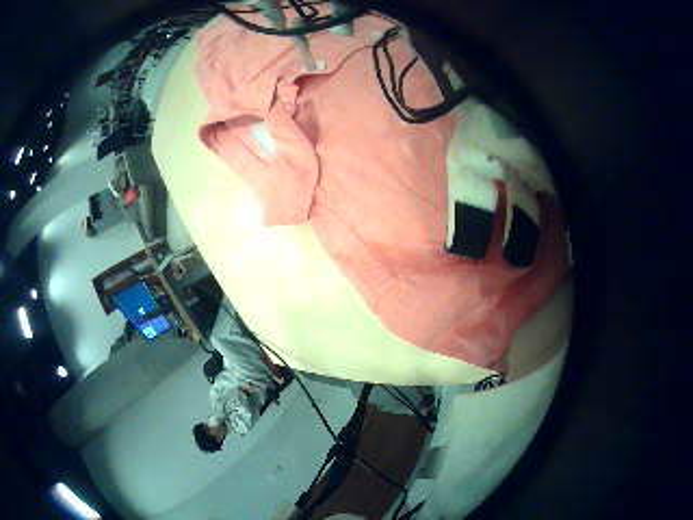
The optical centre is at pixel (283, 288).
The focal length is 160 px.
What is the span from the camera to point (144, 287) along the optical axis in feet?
4.026

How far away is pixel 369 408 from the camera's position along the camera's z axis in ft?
3.570

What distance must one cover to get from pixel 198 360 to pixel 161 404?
807 millimetres

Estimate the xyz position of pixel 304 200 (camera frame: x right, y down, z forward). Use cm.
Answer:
(1.8, -7.4, 12.4)

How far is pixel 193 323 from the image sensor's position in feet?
3.034

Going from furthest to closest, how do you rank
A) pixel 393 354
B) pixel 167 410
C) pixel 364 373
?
pixel 167 410, pixel 364 373, pixel 393 354

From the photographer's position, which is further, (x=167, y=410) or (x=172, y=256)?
(x=167, y=410)

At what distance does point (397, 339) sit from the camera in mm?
151

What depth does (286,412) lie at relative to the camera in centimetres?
161.0

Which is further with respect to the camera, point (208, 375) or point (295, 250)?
point (208, 375)

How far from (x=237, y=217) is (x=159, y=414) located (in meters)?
2.509

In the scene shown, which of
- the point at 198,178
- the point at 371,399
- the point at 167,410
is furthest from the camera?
the point at 167,410

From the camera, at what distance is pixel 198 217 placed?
296mm

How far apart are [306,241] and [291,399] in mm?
2138

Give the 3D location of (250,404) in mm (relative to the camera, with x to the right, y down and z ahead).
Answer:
(-219, 770, 921)

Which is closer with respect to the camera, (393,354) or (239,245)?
(393,354)

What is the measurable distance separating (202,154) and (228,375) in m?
1.272

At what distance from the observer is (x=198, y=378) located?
6.039ft

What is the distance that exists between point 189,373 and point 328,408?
1803 millimetres

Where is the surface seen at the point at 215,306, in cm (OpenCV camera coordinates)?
(-82.8, 22.5, 188.8)

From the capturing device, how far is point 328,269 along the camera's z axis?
16.9 cm

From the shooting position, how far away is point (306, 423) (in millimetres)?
1355

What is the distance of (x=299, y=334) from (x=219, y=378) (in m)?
1.175
